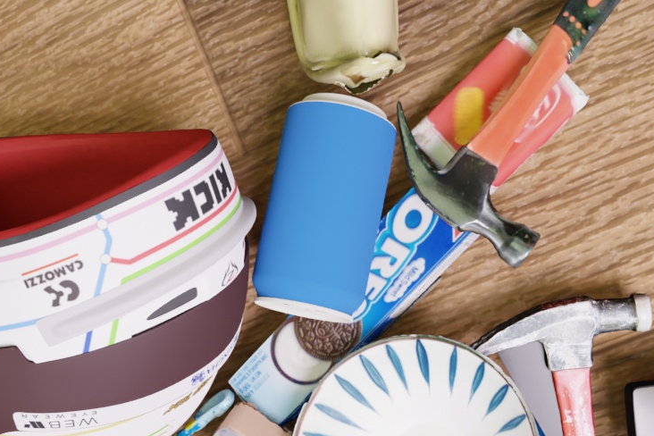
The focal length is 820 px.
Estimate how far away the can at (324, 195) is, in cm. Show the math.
Endpoints: (346, 95), (303, 317)
Physical size ≈ 15.8 cm
Apparent size = √((346 - 303)² + (317 - 95)²) = 226 px
Distance from the camera = focal length × physical size / apparent size = 820 × 15.8 / 226 = 57.3 cm
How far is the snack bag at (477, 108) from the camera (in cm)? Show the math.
Endpoints: (536, 44), (425, 156)
Physical size ≈ 11.7 cm
Apparent size = √((536 - 425)² + (156 - 44)²) = 158 px
Distance from the camera = focal length × physical size / apparent size = 820 × 11.7 / 158 = 60.7 cm
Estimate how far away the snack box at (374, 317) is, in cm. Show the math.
Endpoints: (439, 219), (257, 409)
Physical size ≈ 20.3 cm
Apparent size = √((439 - 257)² + (409 - 219)²) = 263 px
Distance from the camera = focal length × physical size / apparent size = 820 × 20.3 / 263 = 63.3 cm
